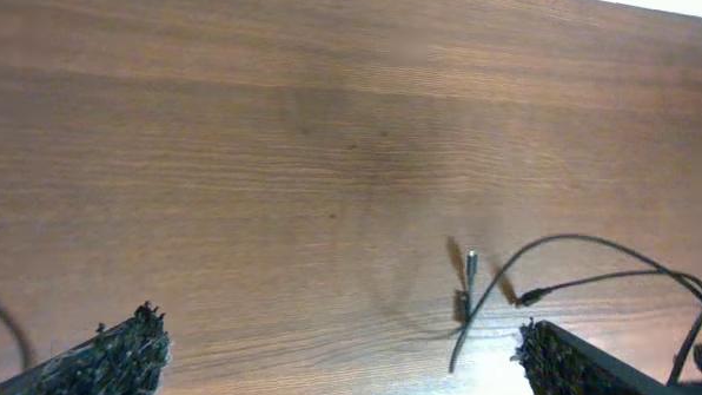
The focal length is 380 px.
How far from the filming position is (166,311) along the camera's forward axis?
0.335 m

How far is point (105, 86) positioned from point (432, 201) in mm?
331

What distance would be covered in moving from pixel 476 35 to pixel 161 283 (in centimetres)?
42.6

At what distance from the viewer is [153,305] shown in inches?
13.11

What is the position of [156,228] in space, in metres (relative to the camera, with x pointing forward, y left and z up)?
(0.339, 0.173, -0.027)

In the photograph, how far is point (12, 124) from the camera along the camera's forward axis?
31.6cm

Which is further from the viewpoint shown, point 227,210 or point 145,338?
point 227,210

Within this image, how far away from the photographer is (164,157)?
0.346 meters

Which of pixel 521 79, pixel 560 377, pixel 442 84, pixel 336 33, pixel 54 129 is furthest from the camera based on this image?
pixel 521 79

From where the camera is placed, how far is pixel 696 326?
19.86 inches

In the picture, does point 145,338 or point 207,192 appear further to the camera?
point 207,192

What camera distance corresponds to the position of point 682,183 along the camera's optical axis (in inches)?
20.52

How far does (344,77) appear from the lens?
0.399m

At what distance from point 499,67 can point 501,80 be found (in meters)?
0.016

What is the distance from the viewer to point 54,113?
1.065 feet

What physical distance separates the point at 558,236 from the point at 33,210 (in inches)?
21.02

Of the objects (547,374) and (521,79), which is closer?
(547,374)

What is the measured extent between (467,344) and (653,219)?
12.51 inches

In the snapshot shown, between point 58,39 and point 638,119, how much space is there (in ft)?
2.181

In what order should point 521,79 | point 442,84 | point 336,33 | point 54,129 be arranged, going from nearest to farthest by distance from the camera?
1. point 54,129
2. point 336,33
3. point 442,84
4. point 521,79

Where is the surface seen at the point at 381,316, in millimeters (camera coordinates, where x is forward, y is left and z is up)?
(389, -31, -121)

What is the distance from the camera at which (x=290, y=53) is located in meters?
0.385

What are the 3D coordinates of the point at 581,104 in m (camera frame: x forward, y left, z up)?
(0.483, -0.293, 0.118)
